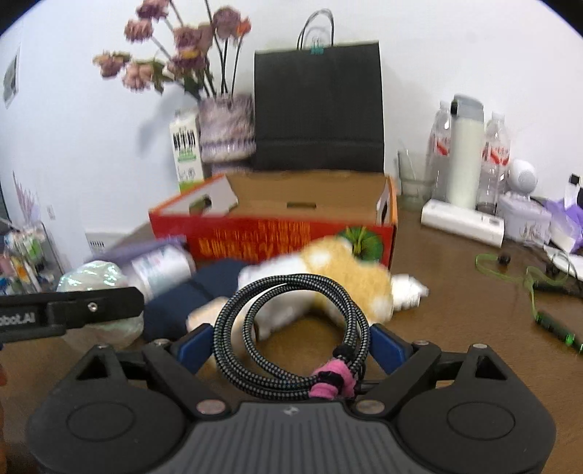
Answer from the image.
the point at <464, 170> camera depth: 39.1 centimetres.
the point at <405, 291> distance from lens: 24.3 centimetres.
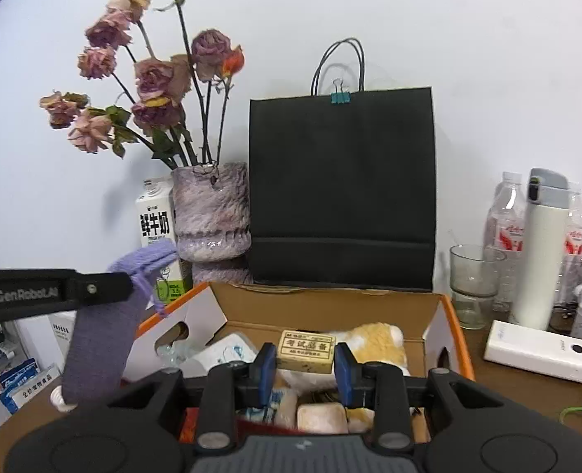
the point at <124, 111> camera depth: 43.3 centimetres.
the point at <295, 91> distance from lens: 48.2 centimetres.
